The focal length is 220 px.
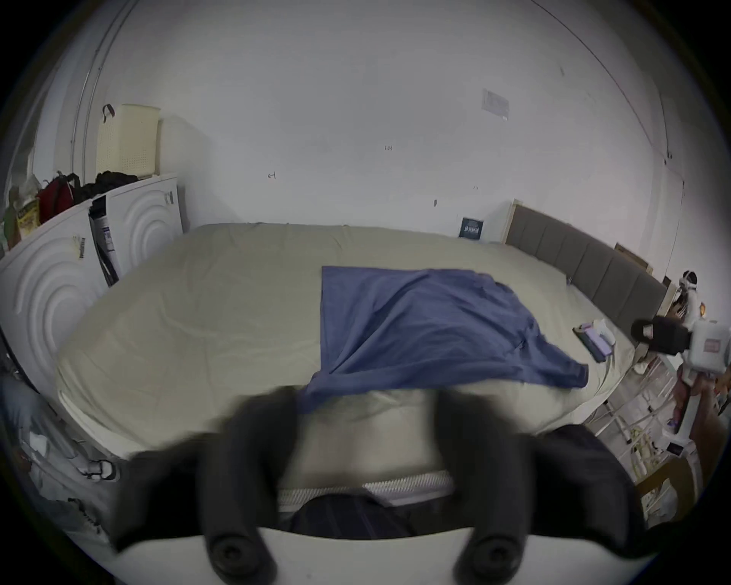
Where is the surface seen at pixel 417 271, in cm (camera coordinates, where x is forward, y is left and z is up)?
(66.5, -16.1, 6.8)

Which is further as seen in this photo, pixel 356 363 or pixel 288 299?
pixel 288 299

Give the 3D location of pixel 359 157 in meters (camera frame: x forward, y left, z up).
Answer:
(1.046, 0.033, 0.754)

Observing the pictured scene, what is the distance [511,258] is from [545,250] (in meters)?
0.246

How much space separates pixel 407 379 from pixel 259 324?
1.016 ft

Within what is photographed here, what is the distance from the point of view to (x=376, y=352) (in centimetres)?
36.6

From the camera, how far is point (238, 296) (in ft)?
1.563

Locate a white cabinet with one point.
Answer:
(60, 269)

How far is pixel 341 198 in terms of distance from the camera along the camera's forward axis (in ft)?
3.796

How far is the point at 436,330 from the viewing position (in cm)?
43.8

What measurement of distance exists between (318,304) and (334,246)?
405mm

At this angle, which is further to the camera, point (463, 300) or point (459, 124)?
point (459, 124)

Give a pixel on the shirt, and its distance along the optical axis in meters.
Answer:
[427,328], 0.438 meters

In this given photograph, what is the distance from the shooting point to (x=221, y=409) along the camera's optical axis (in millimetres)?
245

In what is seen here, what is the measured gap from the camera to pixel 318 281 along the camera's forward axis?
1.901 ft

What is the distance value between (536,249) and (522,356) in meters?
1.004

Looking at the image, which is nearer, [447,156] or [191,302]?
[191,302]

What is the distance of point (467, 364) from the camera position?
14.51 inches

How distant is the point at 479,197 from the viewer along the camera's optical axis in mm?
1227
